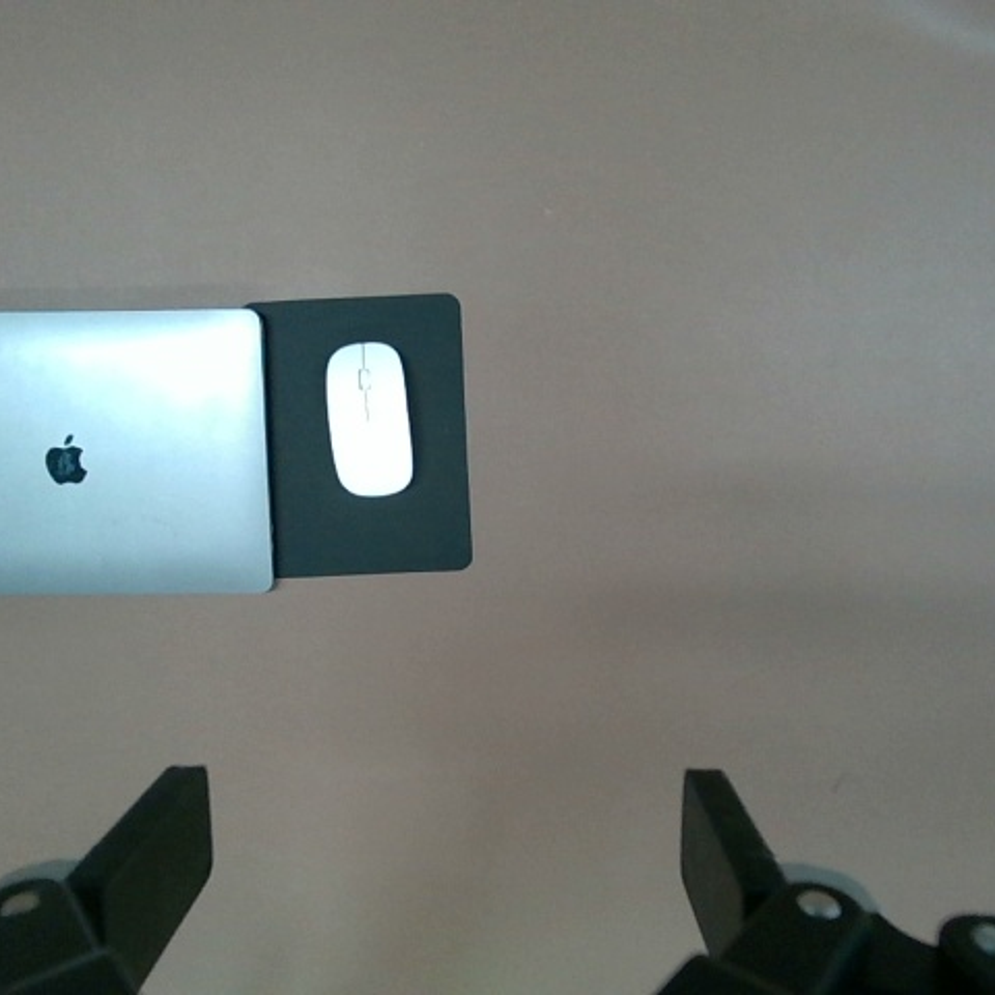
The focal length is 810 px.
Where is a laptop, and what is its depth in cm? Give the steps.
Location: (54, 450)
Edges: (58, 313), (61, 593)
Apparent span = √((61 − 58)² + (593 − 313)²) = 280 px
Actual span ≈ 21.2 cm
Distance = focal length × actual span / apparent span = 810 × 21.2 / 280 = 61.3 cm
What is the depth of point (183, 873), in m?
0.143
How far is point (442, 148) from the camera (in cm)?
58.3
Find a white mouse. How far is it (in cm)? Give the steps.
Location: (367, 378)
Edges: (360, 342), (377, 497)
Apparent span = √((377 − 360)² + (497 − 342)²) = 156 px
Actual span ≈ 11.6 cm
Distance = focal length × actual span / apparent span = 810 × 11.6 / 156 = 60.2 cm
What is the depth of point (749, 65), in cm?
57.8
